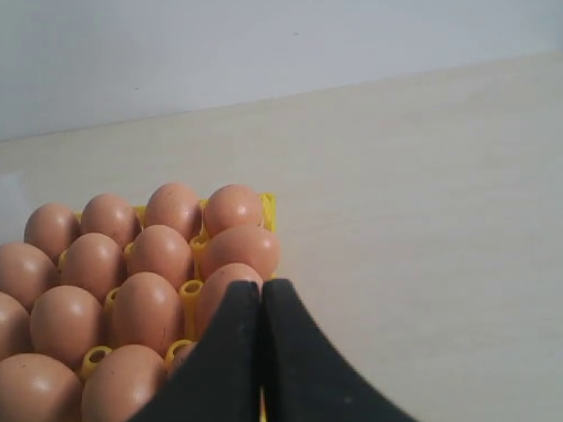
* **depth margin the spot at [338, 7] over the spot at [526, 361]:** 0.294 m
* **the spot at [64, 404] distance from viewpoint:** 0.286 m
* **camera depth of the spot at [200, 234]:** 0.396 m
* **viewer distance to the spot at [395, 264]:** 0.418 m
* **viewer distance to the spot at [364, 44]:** 0.666 m
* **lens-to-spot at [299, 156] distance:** 0.567 m
